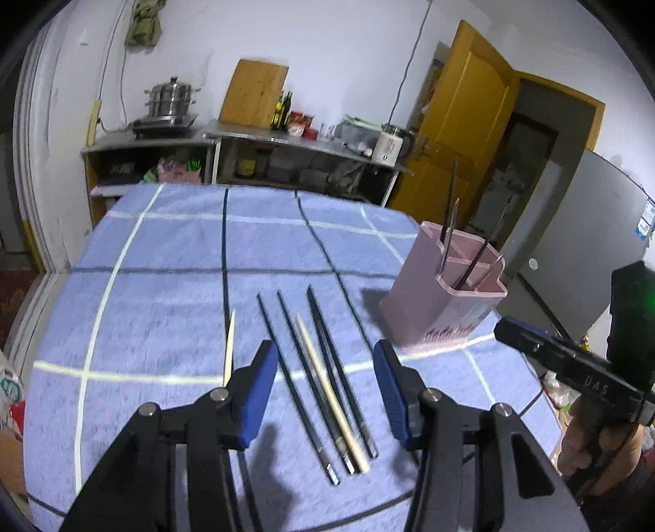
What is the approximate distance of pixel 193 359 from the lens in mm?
219

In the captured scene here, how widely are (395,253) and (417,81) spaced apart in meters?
1.723

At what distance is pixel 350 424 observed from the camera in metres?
0.216

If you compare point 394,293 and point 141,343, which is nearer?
point 141,343

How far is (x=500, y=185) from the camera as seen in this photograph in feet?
9.587

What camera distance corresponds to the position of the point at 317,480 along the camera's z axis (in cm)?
16.6

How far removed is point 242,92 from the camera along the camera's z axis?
1.121m

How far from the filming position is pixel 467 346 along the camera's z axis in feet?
1.136

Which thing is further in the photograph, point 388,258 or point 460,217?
point 460,217

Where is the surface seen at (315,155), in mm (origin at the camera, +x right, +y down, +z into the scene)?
(-55, -815, 1497)

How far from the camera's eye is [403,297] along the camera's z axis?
0.317 m

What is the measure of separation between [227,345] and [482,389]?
34.4 centimetres

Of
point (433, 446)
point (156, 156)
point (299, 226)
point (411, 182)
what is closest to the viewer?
point (433, 446)

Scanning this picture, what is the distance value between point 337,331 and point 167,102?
4.319 feet

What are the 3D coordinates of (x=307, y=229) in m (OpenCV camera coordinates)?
(-0.031, -0.098, 0.471)

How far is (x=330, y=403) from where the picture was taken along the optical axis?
0.741 feet

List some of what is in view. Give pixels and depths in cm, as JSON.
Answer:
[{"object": "cloth-covered table", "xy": [164, 287], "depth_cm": 27.0}, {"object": "pink divided utensil holder", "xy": [442, 311], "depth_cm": 26.5}, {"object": "yellow door", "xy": [463, 135], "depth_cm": 135.2}]

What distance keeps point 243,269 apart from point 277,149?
1312mm
